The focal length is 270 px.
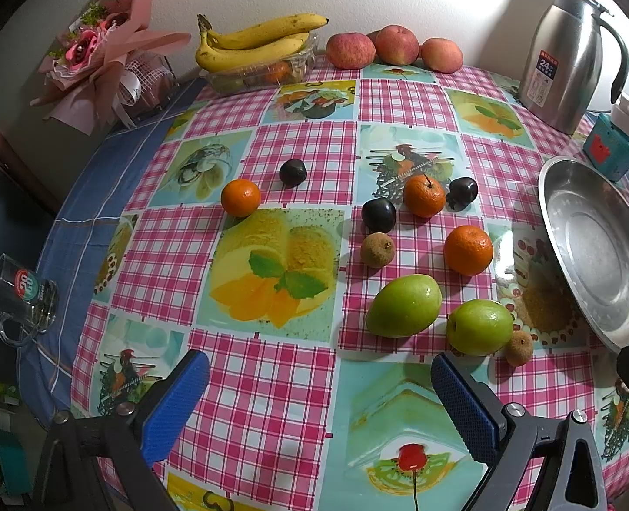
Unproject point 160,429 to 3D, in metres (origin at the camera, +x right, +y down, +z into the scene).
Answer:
(-0.048, 0.053, 0.059)

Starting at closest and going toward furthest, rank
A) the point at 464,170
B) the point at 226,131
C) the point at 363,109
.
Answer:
the point at 464,170 < the point at 363,109 < the point at 226,131

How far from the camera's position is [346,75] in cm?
35.4

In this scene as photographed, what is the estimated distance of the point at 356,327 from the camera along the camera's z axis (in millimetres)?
186

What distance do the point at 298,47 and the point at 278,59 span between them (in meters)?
0.04

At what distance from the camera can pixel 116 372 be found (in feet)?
0.62

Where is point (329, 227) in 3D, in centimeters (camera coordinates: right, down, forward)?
(1.3, -2.4, 22.8)

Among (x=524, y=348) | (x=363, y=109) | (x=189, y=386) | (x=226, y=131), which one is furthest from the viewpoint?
(x=226, y=131)

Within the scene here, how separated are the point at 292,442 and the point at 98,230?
36.3 centimetres

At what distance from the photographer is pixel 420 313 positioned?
0.15 m

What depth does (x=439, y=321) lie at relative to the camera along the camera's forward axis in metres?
0.18

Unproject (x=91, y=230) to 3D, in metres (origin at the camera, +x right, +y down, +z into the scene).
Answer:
(-0.327, -0.044, 0.291)

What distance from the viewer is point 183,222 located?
0.26 meters

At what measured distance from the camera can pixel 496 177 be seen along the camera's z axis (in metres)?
0.23

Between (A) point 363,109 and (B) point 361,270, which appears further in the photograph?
(A) point 363,109

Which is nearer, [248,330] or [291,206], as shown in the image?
[248,330]

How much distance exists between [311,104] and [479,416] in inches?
14.18

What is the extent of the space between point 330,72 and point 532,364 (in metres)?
0.47

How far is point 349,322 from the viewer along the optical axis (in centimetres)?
18.9

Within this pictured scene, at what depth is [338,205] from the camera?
0.778 ft

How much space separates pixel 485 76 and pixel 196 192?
521 mm

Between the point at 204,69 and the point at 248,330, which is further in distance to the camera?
the point at 204,69

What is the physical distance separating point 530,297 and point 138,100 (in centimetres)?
66.1
